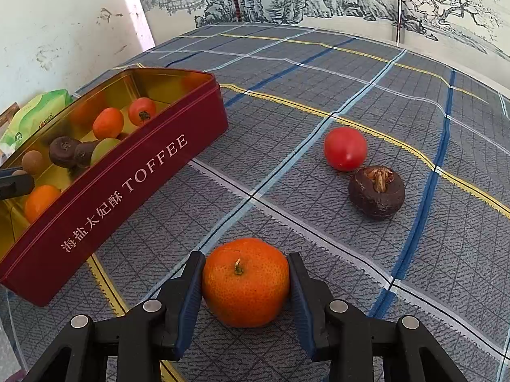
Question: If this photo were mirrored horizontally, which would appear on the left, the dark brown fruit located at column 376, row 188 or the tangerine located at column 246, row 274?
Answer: The dark brown fruit

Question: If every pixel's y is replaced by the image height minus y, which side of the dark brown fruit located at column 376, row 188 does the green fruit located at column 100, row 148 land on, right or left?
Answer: Left

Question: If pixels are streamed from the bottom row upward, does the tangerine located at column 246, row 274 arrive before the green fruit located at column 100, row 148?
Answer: Yes

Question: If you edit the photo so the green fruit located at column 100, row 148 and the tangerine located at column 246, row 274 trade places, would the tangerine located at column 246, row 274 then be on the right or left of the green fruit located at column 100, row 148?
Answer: Left

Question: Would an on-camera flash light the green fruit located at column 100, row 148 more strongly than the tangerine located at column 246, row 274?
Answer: No

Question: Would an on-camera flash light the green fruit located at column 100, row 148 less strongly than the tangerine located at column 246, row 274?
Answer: Yes

